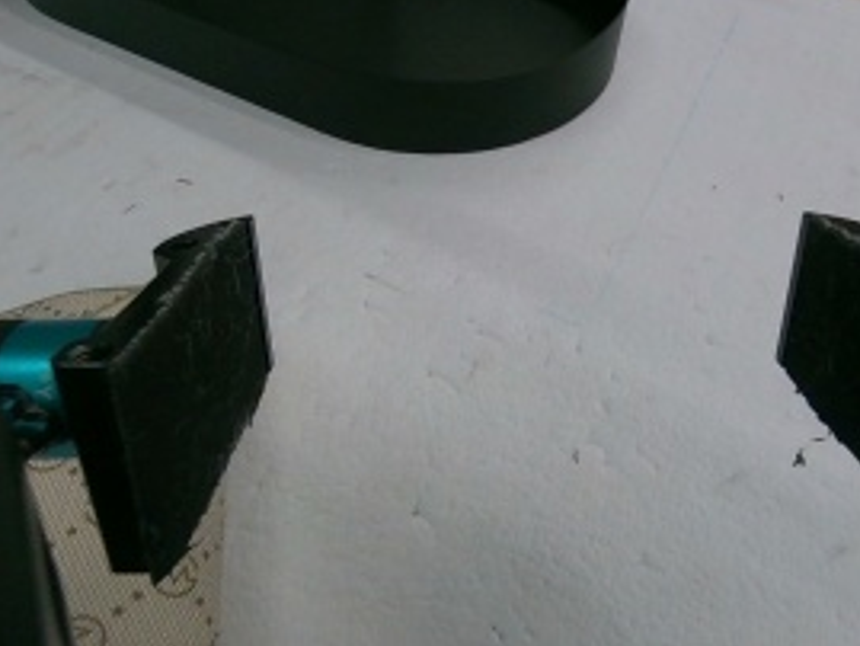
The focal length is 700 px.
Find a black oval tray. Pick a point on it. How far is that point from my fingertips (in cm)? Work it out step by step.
Where the fingertips would meet: pixel (524, 334), depth ~ 11.2 cm
Black oval tray: pixel (417, 30), depth ~ 30.2 cm
Ahead = object depth - fingertip depth = 30.2 - 11.2 = 19.0 cm
Right of the fingertips ~ -3.1 cm
Down from the fingertips ~ -12.1 cm
Total distance = sqrt(ahead**2 + right**2 + down**2) = sqrt(19.0**2 + (-3.1)**2 + (-12.1)**2) = 22.7 cm
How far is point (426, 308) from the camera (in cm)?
20.2
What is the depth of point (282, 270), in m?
0.21
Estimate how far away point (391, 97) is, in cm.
23.1
